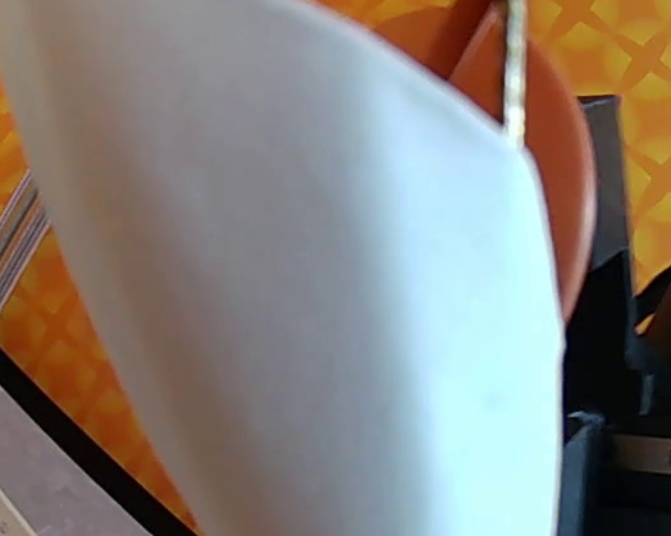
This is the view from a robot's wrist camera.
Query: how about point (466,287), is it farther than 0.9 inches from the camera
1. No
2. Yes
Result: 2
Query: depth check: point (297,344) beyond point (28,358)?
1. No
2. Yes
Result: 1
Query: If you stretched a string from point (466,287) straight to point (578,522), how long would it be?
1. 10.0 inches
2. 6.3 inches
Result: 2
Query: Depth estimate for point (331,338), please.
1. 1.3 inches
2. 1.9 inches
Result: 2
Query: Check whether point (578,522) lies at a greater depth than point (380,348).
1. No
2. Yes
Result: 2
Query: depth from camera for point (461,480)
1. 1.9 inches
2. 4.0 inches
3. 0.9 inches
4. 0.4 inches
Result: 1
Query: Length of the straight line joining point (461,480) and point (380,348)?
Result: 0.4 inches
